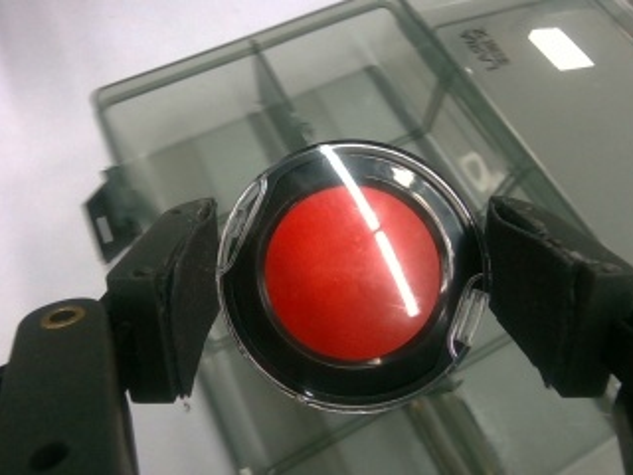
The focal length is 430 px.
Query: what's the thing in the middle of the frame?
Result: It's a shiny round black disc-shaped object with a red centre and a clear rim.
Query: I need the actual distance from the surface at (539, 32) to the glossy round red-centred disc @ (351, 272), not the on-screen one. Measure in inches. Answer in a sentence.
Result: Measured point to point, the surface at (539, 32) and the glossy round red-centred disc @ (351, 272) are 8.3 in apart.
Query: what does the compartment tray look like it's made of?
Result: translucent plastic
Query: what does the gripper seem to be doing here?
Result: holding an object over a divided container
